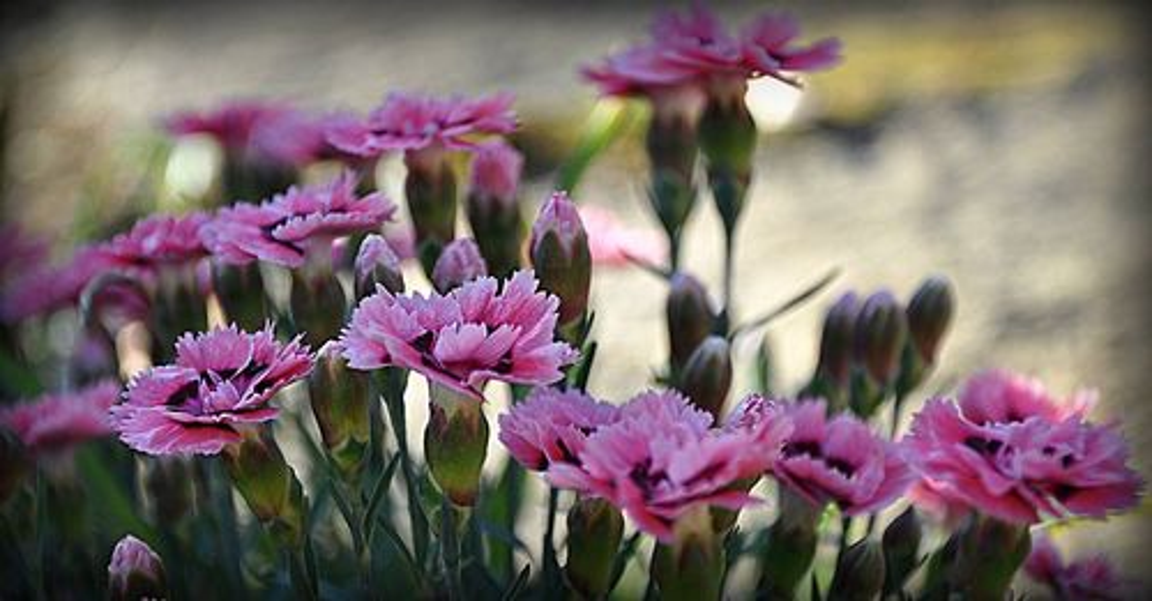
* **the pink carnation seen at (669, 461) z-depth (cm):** 34.7
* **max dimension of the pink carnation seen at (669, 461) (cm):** 3.1
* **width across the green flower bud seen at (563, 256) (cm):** 0.9
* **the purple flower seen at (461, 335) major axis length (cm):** 3.2
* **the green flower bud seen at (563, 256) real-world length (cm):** 2.0
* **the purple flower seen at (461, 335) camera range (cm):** 35.9
